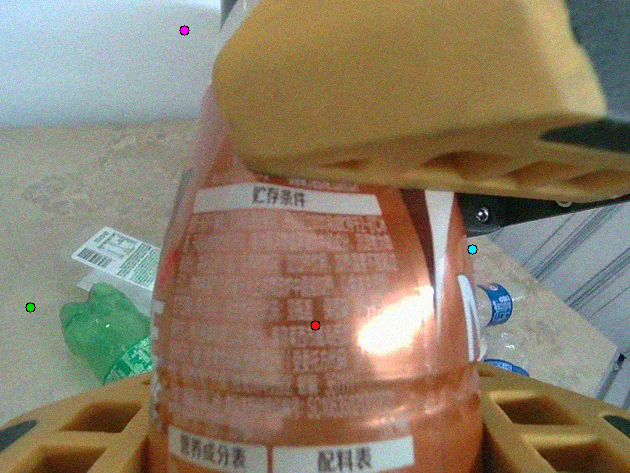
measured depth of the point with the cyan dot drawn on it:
26.4 inches
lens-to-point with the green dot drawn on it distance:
13.5 inches
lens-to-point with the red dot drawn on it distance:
2.0 inches
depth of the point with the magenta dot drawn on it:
23.0 inches
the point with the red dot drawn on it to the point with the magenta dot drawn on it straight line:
25.7 inches
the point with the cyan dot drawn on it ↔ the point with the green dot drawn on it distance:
24.8 inches
